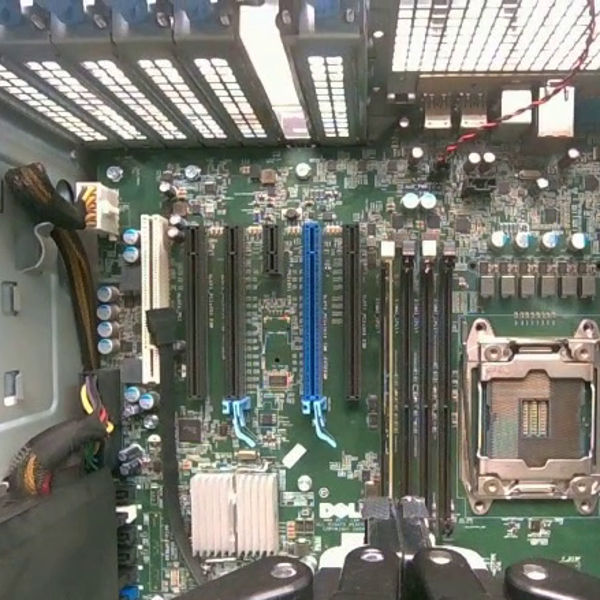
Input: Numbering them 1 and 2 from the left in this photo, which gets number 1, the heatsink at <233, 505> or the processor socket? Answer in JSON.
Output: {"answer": "the heatsink"}
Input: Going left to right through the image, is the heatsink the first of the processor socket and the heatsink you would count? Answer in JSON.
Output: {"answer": "yes"}
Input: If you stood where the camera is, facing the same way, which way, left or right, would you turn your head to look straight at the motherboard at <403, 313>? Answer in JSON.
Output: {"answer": "right"}
